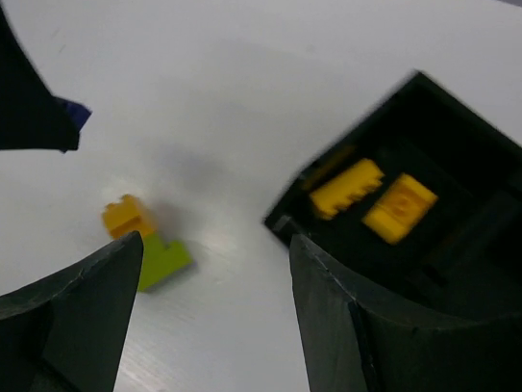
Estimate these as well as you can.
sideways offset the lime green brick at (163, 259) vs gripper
left 5.2 cm

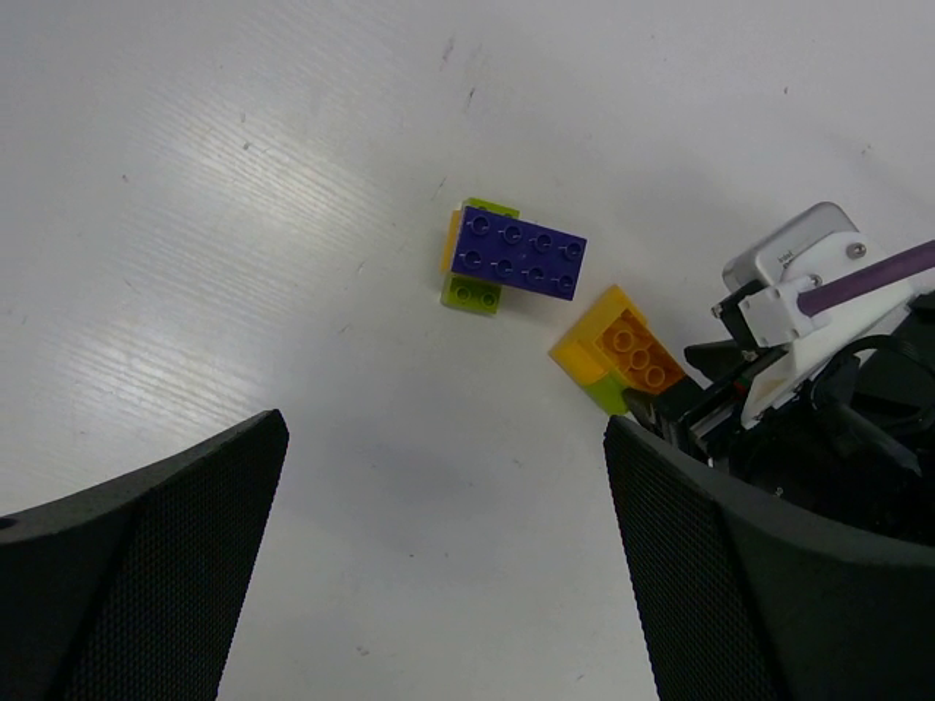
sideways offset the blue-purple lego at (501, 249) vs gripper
right 2.1 cm

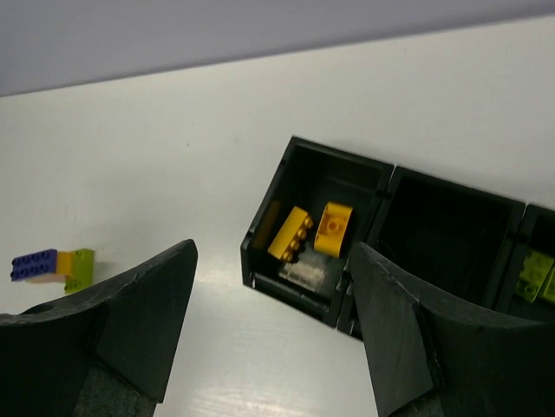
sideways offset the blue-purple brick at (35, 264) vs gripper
left 31.5 cm

